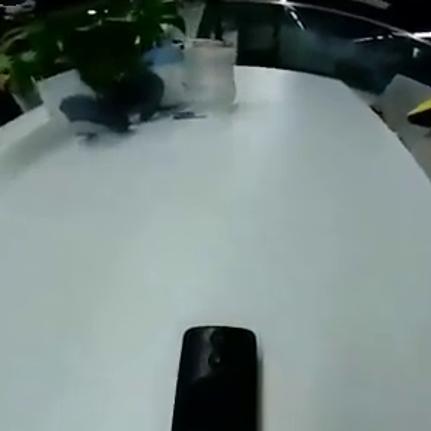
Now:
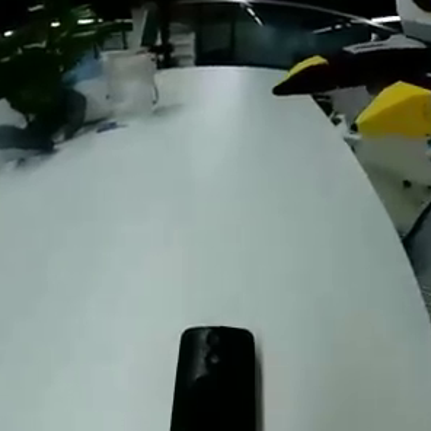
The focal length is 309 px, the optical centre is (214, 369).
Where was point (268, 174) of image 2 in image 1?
[365, 190]
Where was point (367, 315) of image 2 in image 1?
out of view
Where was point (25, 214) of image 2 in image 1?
[112, 191]
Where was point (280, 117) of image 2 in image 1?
[354, 130]
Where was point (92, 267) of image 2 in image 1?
[218, 259]
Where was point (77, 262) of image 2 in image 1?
[198, 252]
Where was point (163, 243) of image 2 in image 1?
[290, 247]
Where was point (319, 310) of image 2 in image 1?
out of view
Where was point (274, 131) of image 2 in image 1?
[355, 145]
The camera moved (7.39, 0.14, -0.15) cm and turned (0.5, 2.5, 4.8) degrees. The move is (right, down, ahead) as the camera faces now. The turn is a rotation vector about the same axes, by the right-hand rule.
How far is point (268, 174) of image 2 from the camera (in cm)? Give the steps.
Match in image 1: (365, 190)
Lens distortion: too large to triangulate
Depth ≈ 25.8 cm
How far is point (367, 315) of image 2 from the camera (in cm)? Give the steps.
Match in image 1: out of view, so can't triangulate
Depth ≈ 17.4 cm
